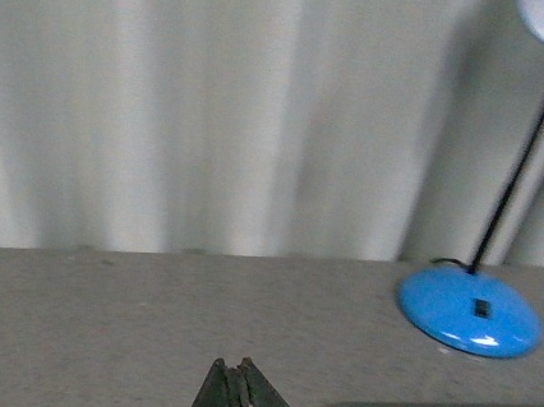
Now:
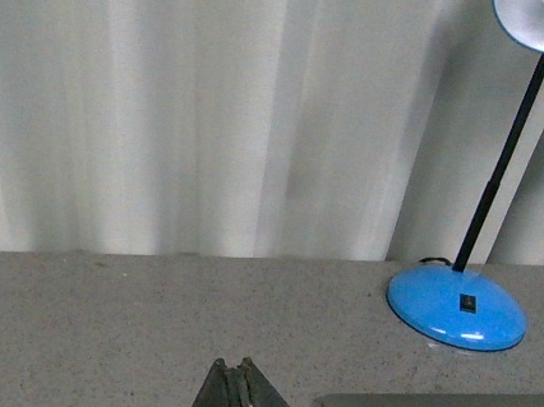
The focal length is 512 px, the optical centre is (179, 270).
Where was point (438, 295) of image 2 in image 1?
[451, 298]
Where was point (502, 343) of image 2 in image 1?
[515, 350]
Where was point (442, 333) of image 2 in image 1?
[454, 338]
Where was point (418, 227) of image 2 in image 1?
[430, 227]
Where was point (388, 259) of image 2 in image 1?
[400, 260]
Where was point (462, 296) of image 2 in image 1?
[475, 300]
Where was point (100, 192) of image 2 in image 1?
[107, 188]
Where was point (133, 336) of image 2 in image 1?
[140, 338]
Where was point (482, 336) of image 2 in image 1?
[495, 342]
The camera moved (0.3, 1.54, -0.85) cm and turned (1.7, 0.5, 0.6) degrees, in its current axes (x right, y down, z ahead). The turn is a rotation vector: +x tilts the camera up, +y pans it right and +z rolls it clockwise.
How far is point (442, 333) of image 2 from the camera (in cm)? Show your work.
Same point in image 1: (454, 338)
Lens distortion: small
Corrected for the turn = (454, 338) rotated by (-1.7, -0.5, -0.6) degrees = (450, 350)
Disparity in y = 350 - 333 = 17 px
Pixels from centre = 350 - 270 = 80 px
Depth = (focal length * move down - pixels from centre * move ahead) / disparity = (512 * 1.54 - 80 * (-0.85)) / 17 = (788.48 - (-68)) / 17 = 856.48 / 17 = 50.4 cm
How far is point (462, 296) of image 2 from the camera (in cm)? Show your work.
Same point in image 1: (475, 300)
Lens distortion: small
Corrected for the turn = (475, 300) rotated by (-1.7, -0.5, -0.6) degrees = (470, 312)
Disparity in y = 312 - 296 = 16 px
Pixels from centre = 312 - 270 = 42 px
Depth = (focal length * move down - pixels from centre * move ahead) / disparity = (512 * 1.54 - 42 * (-0.85)) / 16 = (788.48 - (-35.7)) / 16 = 824.18 / 16 = 51.5 cm
